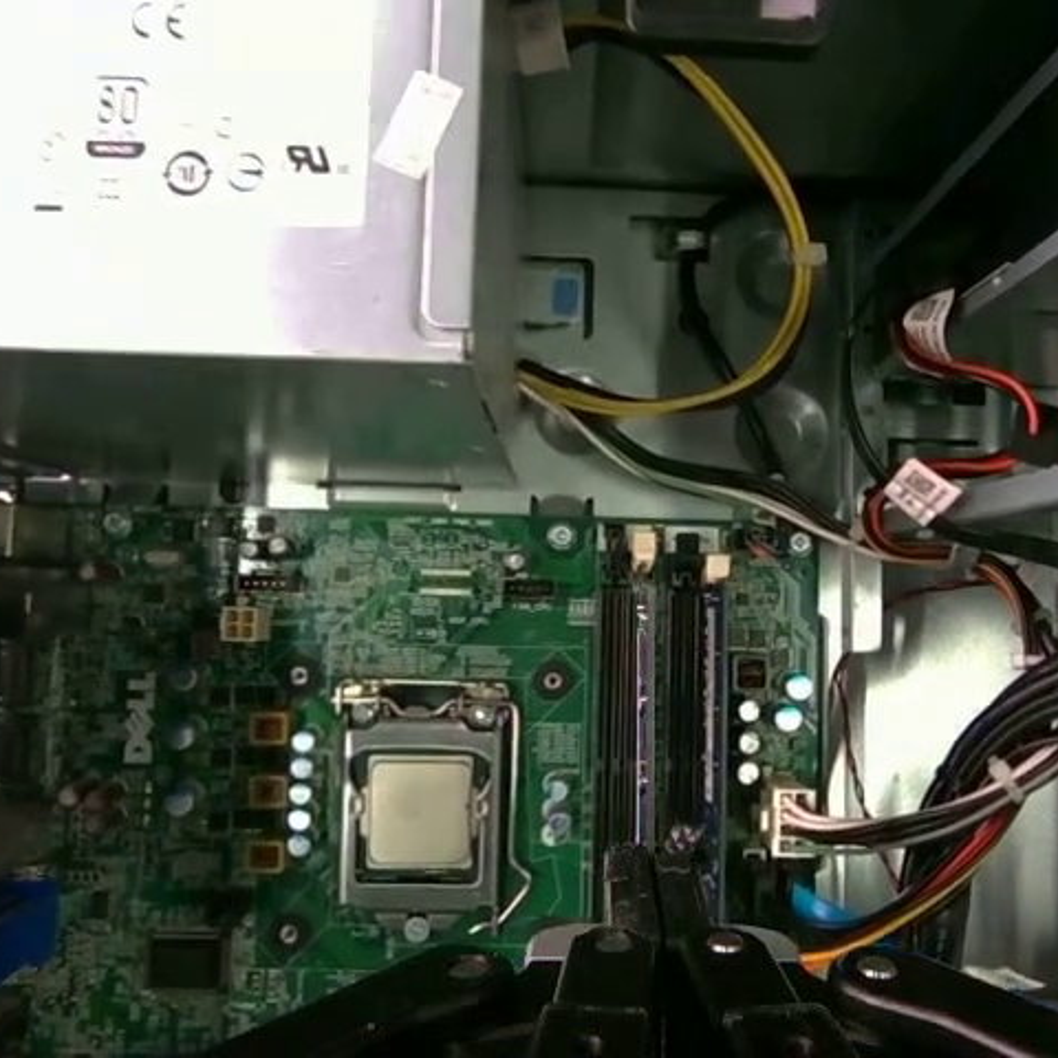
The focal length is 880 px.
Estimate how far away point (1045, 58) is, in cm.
19.1
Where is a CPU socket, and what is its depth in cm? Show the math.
Position in the image: (428, 748)
Opposite edges: (427, 682), (427, 913)
Span in the image = 913 - 682 = 231 px
Real span ≈ 6.7 cm
Distance = focal length · real span / span in the image = 880 · 6.7 / 231 = 25.5 cm
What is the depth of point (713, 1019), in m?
0.09
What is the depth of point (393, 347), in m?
0.12
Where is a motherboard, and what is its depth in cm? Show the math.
Position in the image: (353, 739)
Opposite edges: (45, 781), (756, 796)
Span in the image = √((756 - 45)² + (796 - 781)²) = 711 px
Real span ≈ 20.8 cm
Distance = focal length · real span / span in the image = 880 · 20.8 / 711 = 25.7 cm
